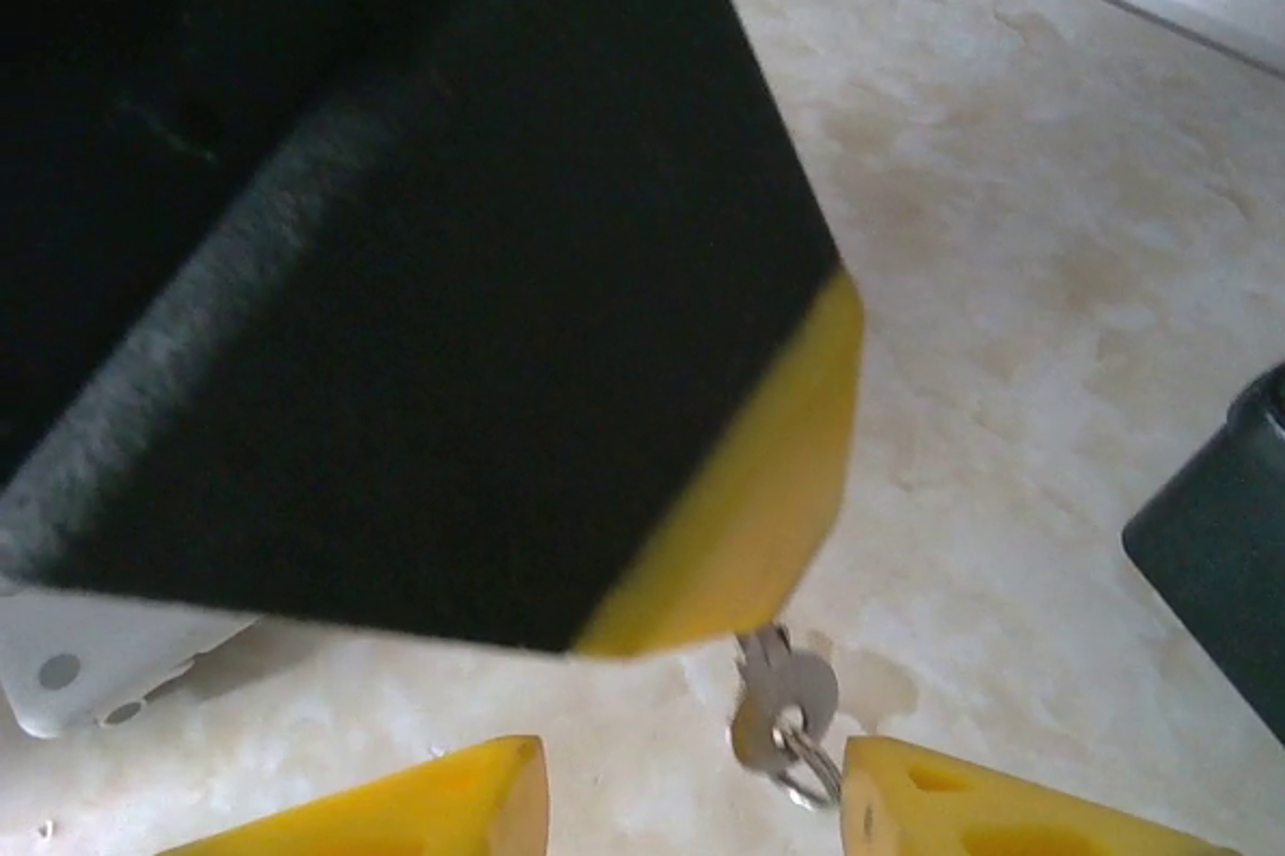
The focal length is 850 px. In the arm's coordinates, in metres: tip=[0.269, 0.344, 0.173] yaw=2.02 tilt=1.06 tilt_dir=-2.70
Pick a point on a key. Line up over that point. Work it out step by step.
Key: pixel (782, 705)
Going straight down, the gripper lands at: (697, 780)
Offset right in the image ≈ 0.010 m
Offset up in the image ≈ 0.010 m
Image right, in the arm's axes = (cos(yaw), sin(yaw)) = (cos(2.02), sin(2.02)) = (-0.434, 0.901)
Image up, in the arm's axes = (-sin(yaw), cos(yaw)) = (-0.901, -0.434)
Move = offset right · image right + offset up · image up = 0.010 · (-0.434, 0.901) + 0.010 · (-0.901, -0.434) = (-0.013, 0.005) m
New position = tip + move = (0.269, 0.344) + (-0.013, 0.005) = (0.256, 0.349) m
Length of the move = √((-0.013)² + 0.005²) = 0.014 m
Already lined up (within 0.02 m)? 0.014 < 0.02, so yes
